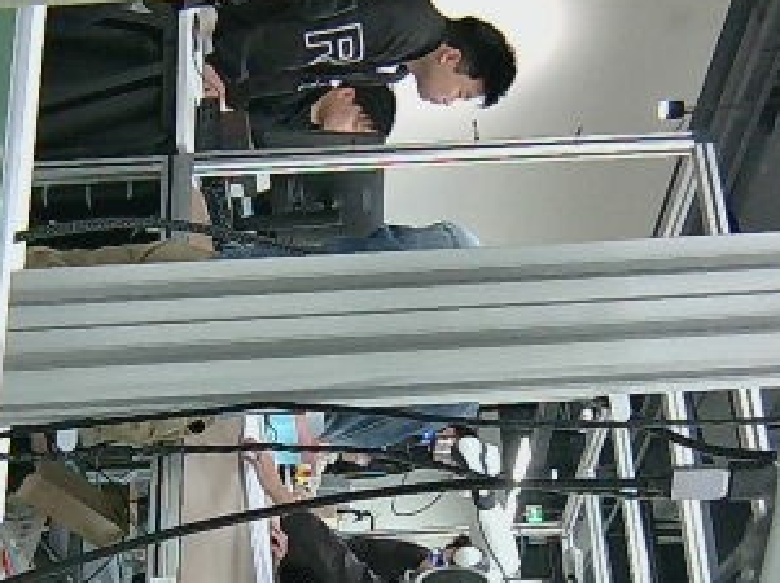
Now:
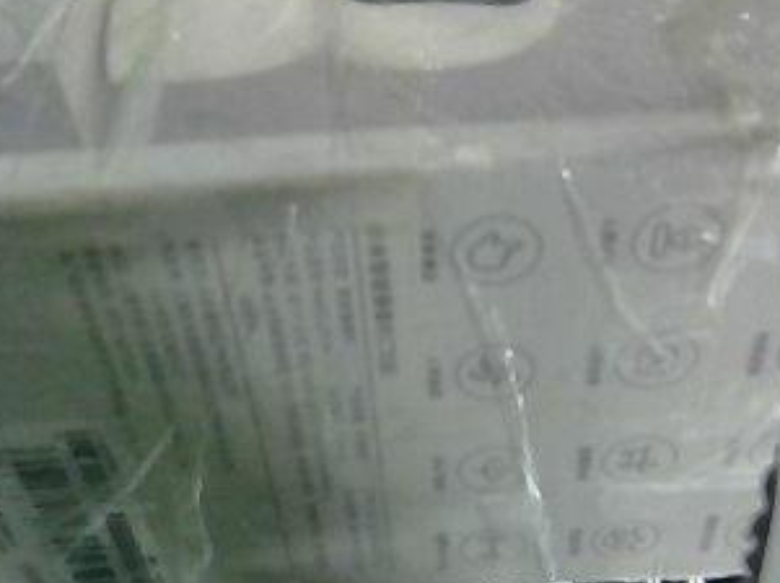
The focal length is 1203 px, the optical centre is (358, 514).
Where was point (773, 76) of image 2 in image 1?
out of view
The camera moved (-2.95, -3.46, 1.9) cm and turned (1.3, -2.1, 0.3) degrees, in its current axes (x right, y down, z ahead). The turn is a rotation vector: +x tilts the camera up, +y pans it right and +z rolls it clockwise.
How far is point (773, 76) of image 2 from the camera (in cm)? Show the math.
Match in image 1: out of view, so can't triangulate
Estimated depth ≈ 10.7 cm
